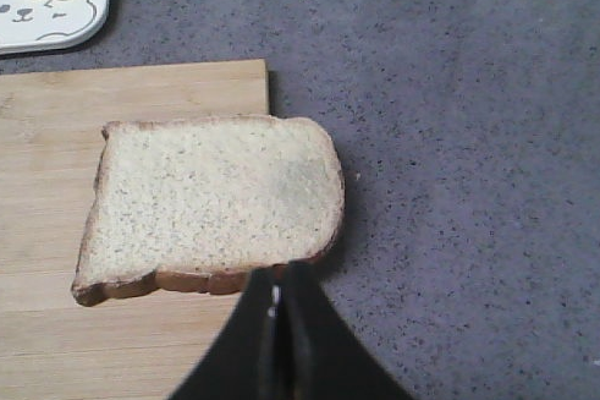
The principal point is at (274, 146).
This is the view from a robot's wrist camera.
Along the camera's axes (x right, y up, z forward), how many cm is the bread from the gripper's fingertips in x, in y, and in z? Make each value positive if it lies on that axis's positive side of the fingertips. [-3.8, 0.3, 21.1]
